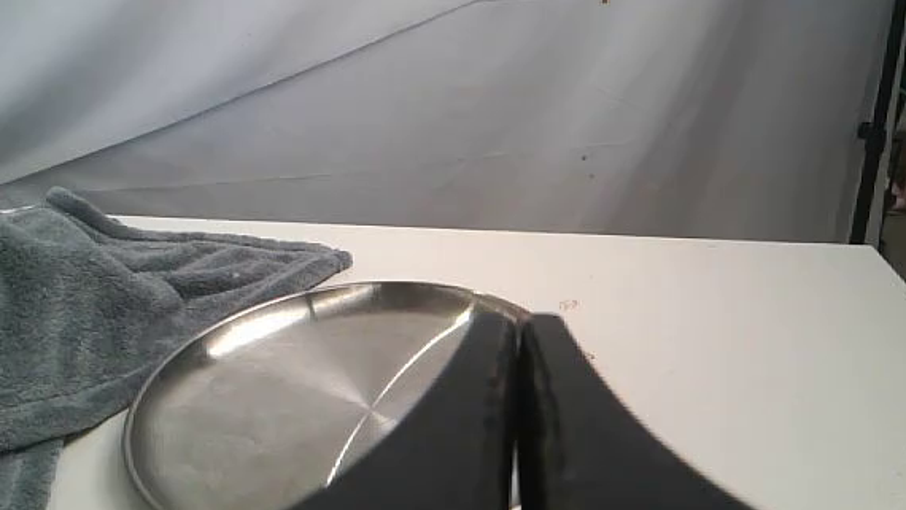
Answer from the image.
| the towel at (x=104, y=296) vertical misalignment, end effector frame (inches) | down 6 |
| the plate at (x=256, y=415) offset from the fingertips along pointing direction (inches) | 11 |
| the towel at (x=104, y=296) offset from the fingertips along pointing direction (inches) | 13 |
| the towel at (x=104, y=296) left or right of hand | left |
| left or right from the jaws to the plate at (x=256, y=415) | left |
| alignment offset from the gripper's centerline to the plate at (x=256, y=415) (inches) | left 6, down 8 |
